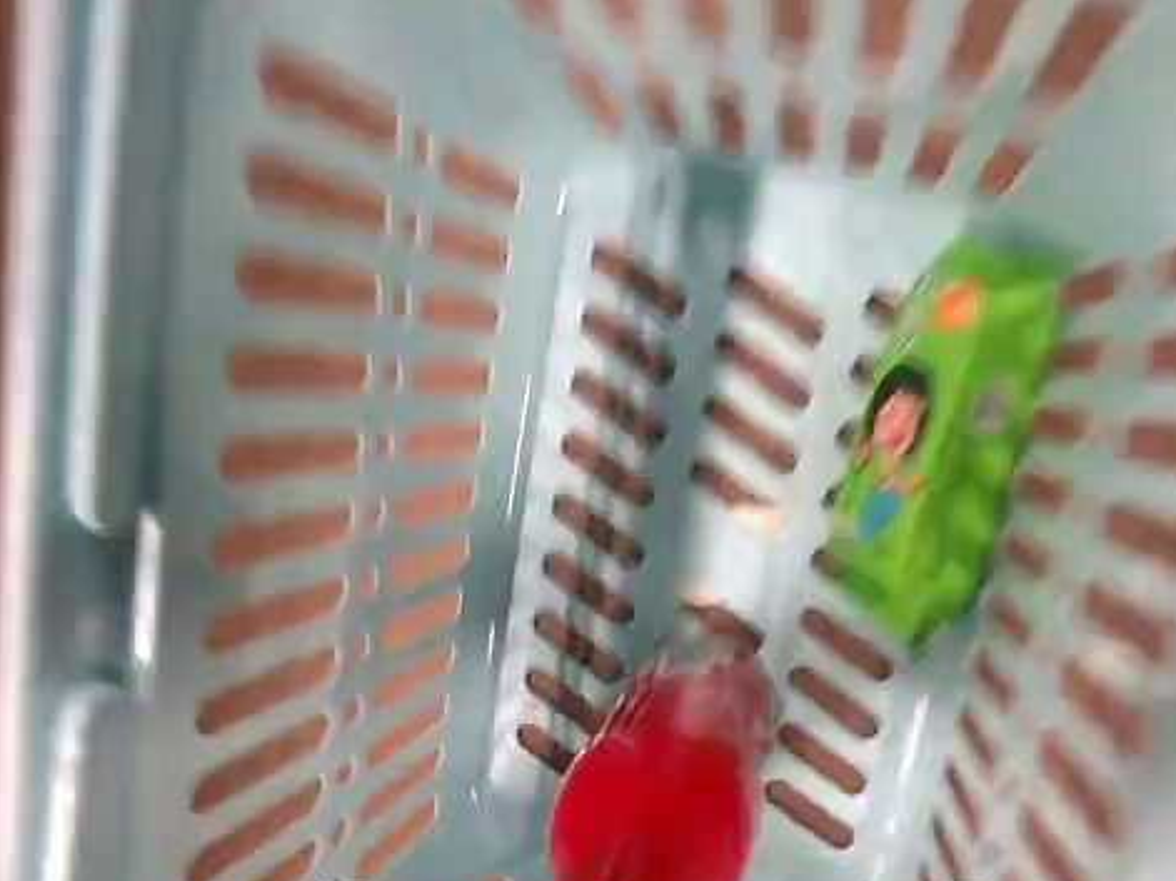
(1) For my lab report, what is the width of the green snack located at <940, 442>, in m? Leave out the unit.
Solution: 0.050
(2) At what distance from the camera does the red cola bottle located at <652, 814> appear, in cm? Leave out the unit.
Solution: 20.1
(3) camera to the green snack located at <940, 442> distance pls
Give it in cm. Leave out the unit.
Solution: 27.8
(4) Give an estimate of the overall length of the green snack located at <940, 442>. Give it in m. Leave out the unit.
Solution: 0.120
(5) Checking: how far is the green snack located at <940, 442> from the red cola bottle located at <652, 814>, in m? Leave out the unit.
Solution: 0.139
